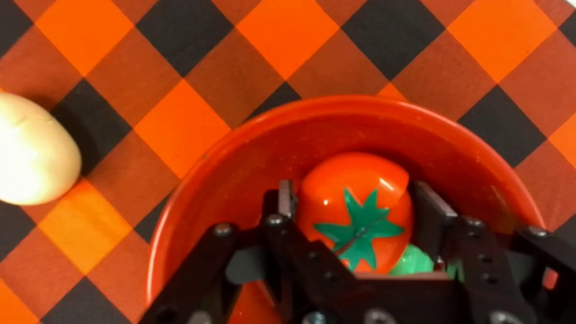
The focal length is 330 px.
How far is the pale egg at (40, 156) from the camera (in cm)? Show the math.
Actual span: about 4.9 cm
Edges: (40, 106), (40, 204)
Apparent span = 204 - 106 = 98 px
Depth = focal length * actual span / apparent span = 330 * 4.9 / 98 = 16.5 cm
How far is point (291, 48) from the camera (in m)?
0.18
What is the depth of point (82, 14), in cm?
18.1
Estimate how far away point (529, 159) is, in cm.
17.5
